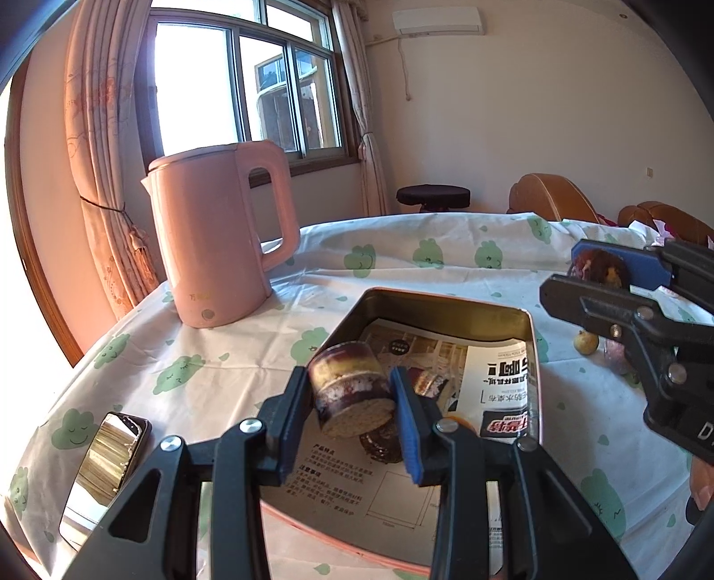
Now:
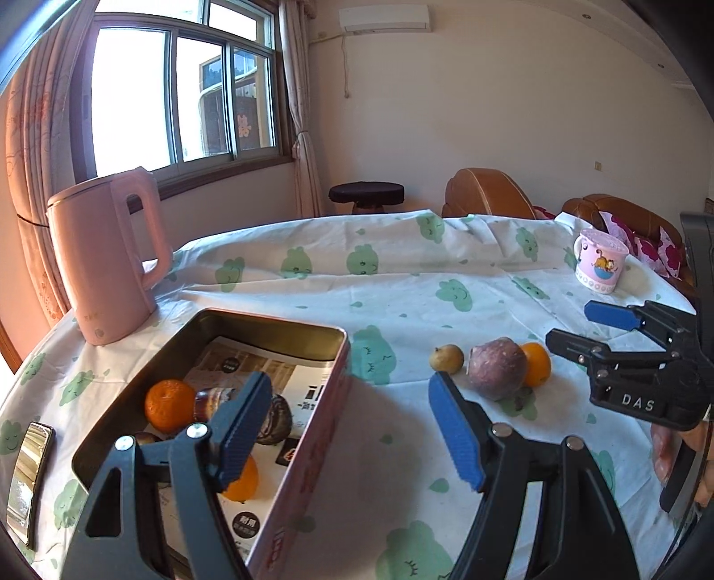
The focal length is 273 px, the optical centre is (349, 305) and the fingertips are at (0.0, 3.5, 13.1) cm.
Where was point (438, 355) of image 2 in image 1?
[582, 337]
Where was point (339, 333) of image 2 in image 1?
[521, 314]
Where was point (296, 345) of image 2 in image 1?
[464, 328]
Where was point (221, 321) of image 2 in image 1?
[386, 302]
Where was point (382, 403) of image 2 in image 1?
[548, 377]
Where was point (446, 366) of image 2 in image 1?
[588, 346]
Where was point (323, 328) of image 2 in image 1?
[506, 309]
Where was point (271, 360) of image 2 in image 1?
[442, 342]
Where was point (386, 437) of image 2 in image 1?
[560, 404]
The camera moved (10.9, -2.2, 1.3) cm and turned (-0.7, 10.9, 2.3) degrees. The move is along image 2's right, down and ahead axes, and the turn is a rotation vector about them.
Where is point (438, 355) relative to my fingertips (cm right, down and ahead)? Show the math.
Match in image 1: (582, 337)
Lens distortion: too large to triangulate
Depth by eye ≈ 21.1 cm
Right of the camera ≈ 7.2 cm
Down from the camera ≈ 4.1 cm
From the fingertips = (right, down, depth) - fingertips = (7.2, 4.1, 21.1) - (0.0, 3.5, 13.1) = (7.2, 0.6, 8.0) cm
Between the fingers? no
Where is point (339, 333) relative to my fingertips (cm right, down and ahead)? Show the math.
Match in image 1: (521, 314)
Lens distortion: too large to triangulate
Depth by eye ≈ 20.3 cm
Right of the camera = (x - centre x) × depth / focal length = (339 - 349) × 20.3 / 273 = -0.7 cm
Down from the camera = (y - centre y) × depth / focal length = (333 - 305) × 20.3 / 273 = 2.1 cm
From the fingertips = (right, down, depth) - fingertips = (-0.7, 2.1, 20.3) - (0.0, 3.5, 13.1) = (-0.7, -1.4, 7.2) cm
Between the fingers? no
